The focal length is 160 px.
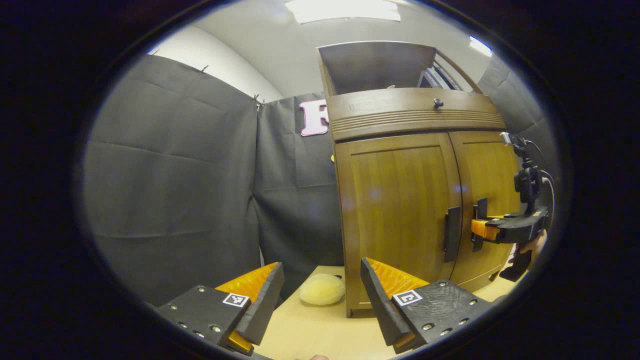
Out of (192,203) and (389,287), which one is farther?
(192,203)

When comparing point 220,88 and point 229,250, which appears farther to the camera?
point 220,88

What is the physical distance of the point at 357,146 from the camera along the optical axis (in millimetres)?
346

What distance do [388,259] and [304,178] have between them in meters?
0.788

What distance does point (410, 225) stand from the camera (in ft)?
0.984

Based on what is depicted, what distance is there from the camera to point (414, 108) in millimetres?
316

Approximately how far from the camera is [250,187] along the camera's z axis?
109.0cm

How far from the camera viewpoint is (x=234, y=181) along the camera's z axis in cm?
100.8

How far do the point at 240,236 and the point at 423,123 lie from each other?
1143 mm

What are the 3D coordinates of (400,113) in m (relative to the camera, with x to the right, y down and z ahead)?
(0.202, -0.195, 0.326)

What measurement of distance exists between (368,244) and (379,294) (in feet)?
0.870

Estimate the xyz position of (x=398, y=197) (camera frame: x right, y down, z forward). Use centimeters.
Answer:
(17.2, 3.5, 31.3)

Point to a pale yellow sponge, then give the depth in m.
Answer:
[322, 289], 0.456 m

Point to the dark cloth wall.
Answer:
(176, 175)

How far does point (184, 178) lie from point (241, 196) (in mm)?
434

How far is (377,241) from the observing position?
0.315m

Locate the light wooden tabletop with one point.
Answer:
(320, 329)

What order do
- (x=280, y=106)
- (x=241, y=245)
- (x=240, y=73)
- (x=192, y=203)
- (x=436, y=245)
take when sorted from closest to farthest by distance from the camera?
1. (x=436, y=245)
2. (x=192, y=203)
3. (x=241, y=245)
4. (x=280, y=106)
5. (x=240, y=73)

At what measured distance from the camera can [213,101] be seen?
926 mm

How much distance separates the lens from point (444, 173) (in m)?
0.286
